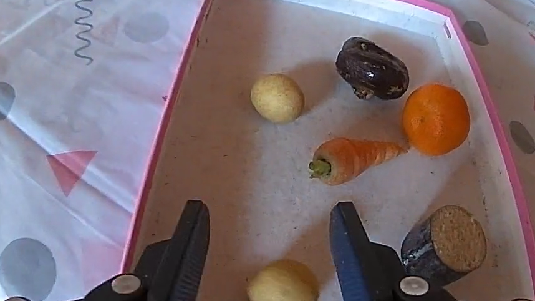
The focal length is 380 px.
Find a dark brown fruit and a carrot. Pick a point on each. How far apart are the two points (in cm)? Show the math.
Dark brown fruit: pixel (372, 69), depth ~ 20.5 cm
Carrot: pixel (355, 160), depth ~ 17.8 cm
Gap across the image ~ 4.9 cm
Depth gap = 20.5 - 17.8 = 2.7 cm
Distance = sqrt(gap across the image**2 + depth gap**2) = sqrt(4.9**2 + 2.7**2) = 5.6 cm
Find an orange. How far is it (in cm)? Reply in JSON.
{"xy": [434, 119], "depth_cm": 19.2}
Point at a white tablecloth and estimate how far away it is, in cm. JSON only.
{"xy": [22, 25], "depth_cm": 22.0}
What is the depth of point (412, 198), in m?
0.191
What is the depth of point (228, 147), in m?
0.190
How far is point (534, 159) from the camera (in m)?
0.235
